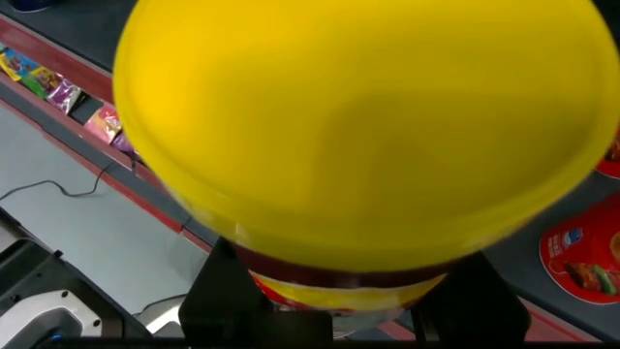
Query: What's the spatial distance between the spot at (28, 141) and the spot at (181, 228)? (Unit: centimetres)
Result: It comes to 92.1 centimetres.
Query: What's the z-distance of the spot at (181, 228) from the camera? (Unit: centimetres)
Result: Somewhere near 116.4 centimetres.
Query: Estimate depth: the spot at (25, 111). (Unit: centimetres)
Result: About 143.2 centimetres from the camera.
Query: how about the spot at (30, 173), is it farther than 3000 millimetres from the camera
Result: Nope
